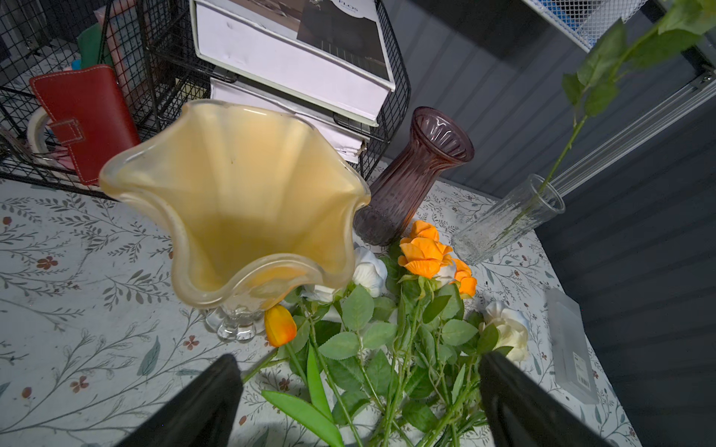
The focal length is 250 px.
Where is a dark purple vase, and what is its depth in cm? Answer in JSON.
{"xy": [438, 149], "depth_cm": 30.2}
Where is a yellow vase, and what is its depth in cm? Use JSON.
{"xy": [239, 179], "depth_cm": 20.9}
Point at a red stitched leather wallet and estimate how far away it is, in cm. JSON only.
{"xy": [80, 98], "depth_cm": 25.8}
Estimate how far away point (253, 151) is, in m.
0.199
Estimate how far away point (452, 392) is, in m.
0.355
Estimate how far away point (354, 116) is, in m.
0.262
